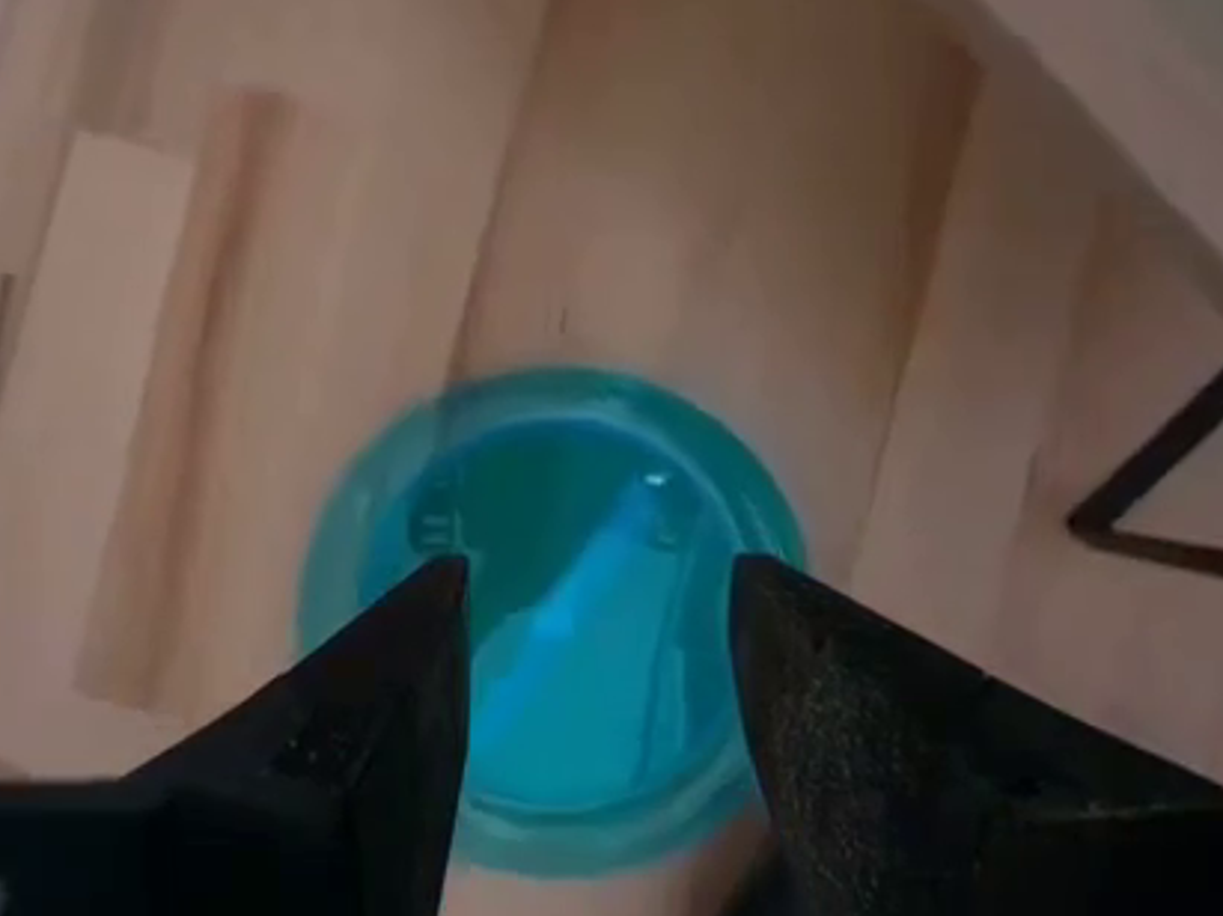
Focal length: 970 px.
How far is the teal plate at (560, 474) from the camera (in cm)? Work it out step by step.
Real size ≈ 16.2 cm
Edges: (490, 863), (593, 371)
Size in the image = √((593 - 490)² + (863 - 371)²) = 503 px
Depth = focal length · real size / size in the image = 970 · 16.2 / 503 = 31.2 cm
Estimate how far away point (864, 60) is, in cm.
30.8
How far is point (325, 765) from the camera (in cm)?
6.1
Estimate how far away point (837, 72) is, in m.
0.309
